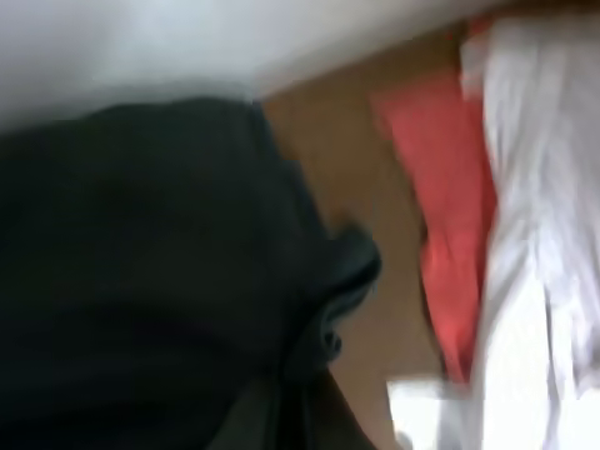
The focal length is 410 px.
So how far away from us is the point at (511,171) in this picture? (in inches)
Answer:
17.2 inches
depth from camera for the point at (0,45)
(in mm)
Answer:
362 millimeters
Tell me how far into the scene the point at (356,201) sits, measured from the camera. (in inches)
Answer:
19.1 inches
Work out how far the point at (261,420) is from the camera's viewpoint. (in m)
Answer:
0.062 meters
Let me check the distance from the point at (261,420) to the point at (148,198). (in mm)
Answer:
422 millimeters
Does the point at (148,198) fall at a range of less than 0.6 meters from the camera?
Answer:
yes
